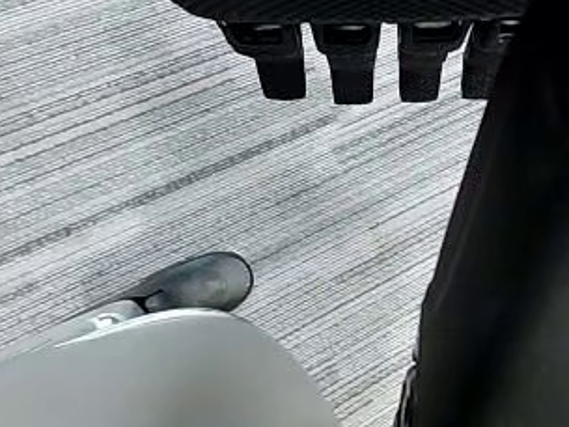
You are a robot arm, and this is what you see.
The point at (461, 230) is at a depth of 0.060m.
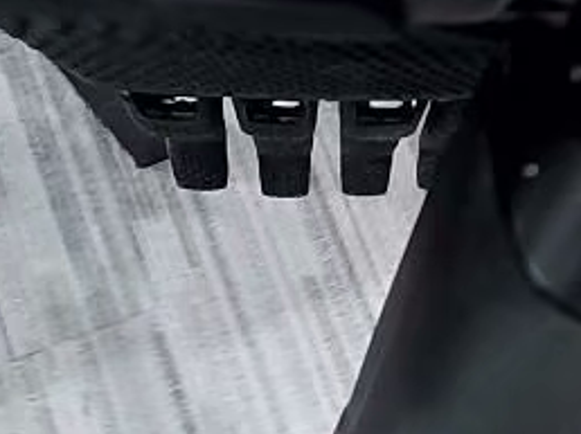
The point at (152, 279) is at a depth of 0.606m.
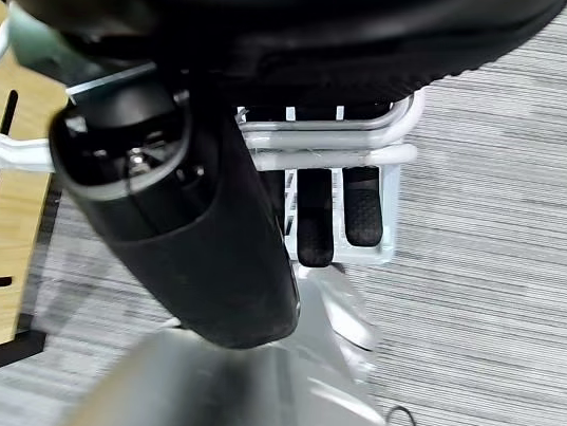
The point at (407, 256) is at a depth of 0.613m.
